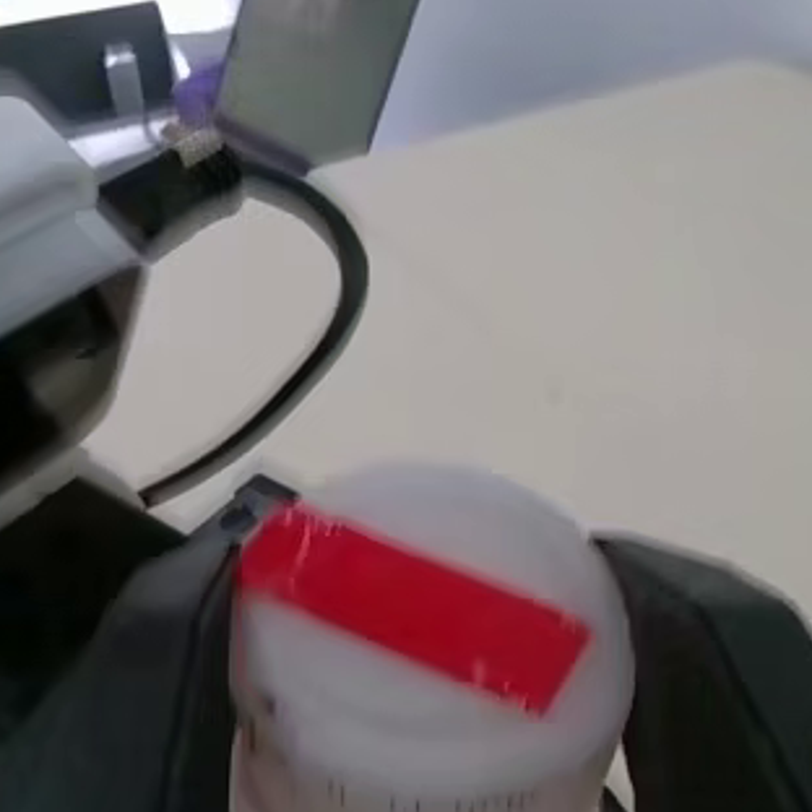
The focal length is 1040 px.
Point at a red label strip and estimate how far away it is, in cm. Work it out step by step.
Pixel: (495, 641)
Endpoints: (253, 538), (568, 670)
Apparent size = √((568 - 253)² + (670 - 538)²) = 342 px
Physical size ≈ 2.9 cm
Depth = focal length × physical size / apparent size = 1040 × 2.9 / 342 = 8.8 cm
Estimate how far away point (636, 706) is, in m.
0.09
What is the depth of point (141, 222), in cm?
14.5
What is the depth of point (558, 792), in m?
0.08
